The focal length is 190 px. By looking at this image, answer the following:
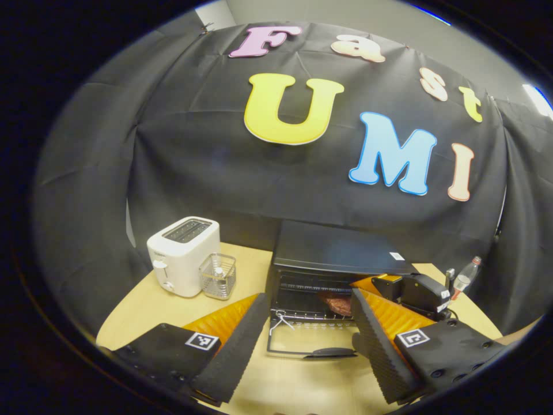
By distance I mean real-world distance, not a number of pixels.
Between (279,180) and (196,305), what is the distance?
1.737 ft

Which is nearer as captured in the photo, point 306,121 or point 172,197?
point 306,121

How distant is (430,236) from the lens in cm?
63.0

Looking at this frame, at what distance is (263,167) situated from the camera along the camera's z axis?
2.097ft

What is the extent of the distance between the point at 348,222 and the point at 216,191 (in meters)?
0.525

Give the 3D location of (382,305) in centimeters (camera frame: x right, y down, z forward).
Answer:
(7.2, 7.9, 9.6)

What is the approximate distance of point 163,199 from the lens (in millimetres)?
693

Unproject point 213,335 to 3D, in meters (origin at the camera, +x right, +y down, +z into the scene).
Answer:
(-0.039, 0.080, 0.075)

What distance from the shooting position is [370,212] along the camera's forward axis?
64.7 cm

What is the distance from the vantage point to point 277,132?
59.7 cm

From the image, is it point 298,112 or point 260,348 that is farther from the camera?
point 298,112

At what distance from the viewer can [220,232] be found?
0.735 m

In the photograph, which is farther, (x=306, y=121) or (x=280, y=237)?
(x=306, y=121)

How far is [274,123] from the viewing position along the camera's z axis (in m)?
0.585

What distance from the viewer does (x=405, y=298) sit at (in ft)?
0.757

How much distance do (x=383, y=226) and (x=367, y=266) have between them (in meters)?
0.395

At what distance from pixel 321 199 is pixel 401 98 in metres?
0.612

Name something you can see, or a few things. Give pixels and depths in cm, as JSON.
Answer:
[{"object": "tabletop", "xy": [177, 302], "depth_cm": 38.0}]
